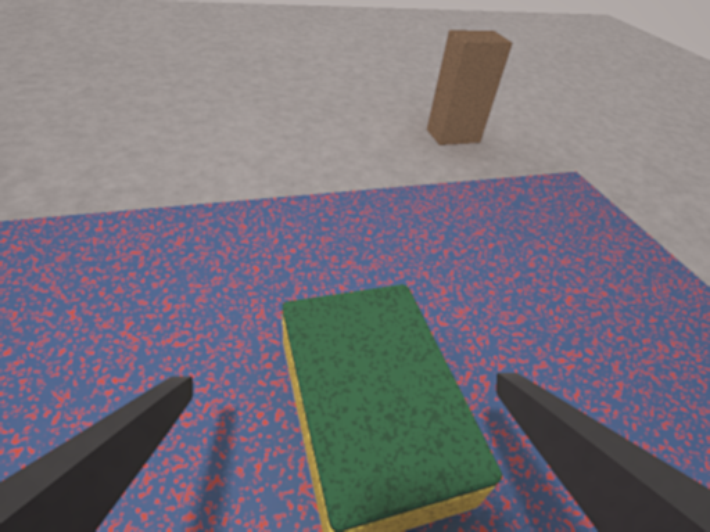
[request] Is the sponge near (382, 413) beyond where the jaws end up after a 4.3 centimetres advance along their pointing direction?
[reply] No
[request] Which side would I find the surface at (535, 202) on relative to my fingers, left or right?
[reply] Right
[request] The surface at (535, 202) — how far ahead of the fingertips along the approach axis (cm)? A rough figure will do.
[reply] 21 centimetres
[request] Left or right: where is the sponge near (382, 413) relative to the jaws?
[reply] Right
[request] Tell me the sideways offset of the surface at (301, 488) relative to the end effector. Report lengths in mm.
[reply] Left: 19 millimetres
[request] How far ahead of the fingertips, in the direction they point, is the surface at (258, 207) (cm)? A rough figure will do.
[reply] 17 centimetres
